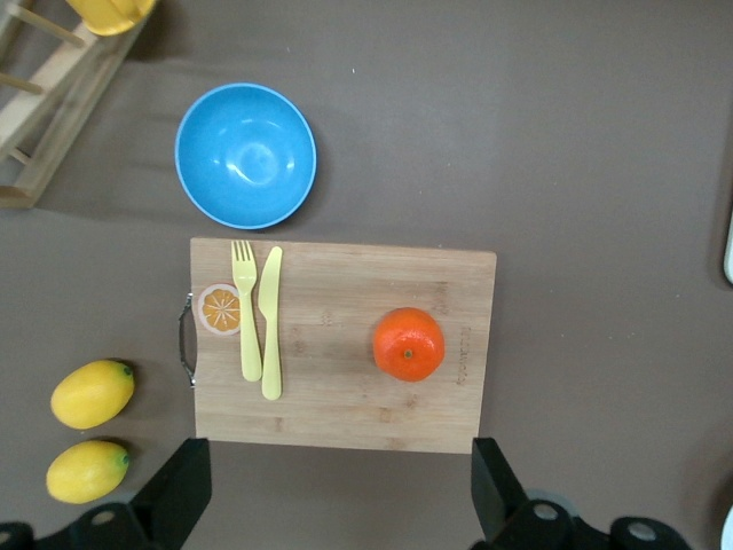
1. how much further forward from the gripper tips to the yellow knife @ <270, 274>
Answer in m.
0.320 m
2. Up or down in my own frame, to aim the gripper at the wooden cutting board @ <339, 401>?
down
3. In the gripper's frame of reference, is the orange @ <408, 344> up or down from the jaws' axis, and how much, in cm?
down: 2.5 cm
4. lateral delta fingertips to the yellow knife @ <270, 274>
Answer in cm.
left: 9.7 cm
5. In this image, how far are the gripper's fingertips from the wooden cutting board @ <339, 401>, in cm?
35.4 cm
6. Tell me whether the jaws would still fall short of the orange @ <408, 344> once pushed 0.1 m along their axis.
yes
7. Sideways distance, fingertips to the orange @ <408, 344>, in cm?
right: 4.7 cm
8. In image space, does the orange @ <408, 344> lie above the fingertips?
yes
